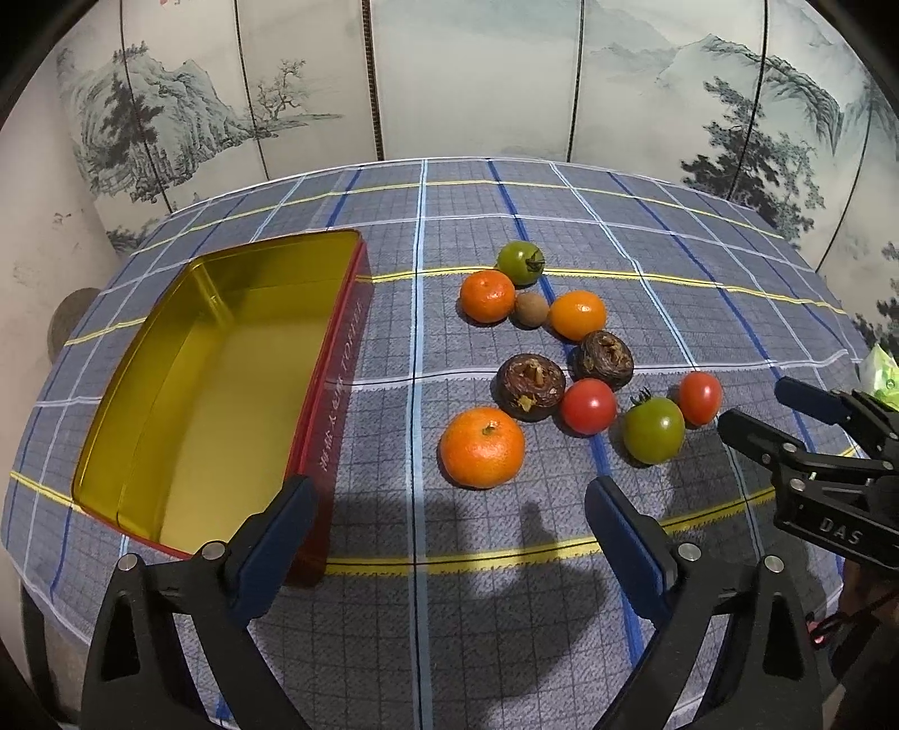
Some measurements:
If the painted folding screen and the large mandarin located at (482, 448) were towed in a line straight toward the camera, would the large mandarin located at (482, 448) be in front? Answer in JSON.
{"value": "yes"}
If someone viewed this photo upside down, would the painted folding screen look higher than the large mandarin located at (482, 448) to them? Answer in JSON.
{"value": "no"}
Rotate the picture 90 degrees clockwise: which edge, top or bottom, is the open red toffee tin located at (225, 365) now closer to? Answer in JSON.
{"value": "top"}
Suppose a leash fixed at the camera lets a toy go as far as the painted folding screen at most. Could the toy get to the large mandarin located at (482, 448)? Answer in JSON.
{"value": "yes"}
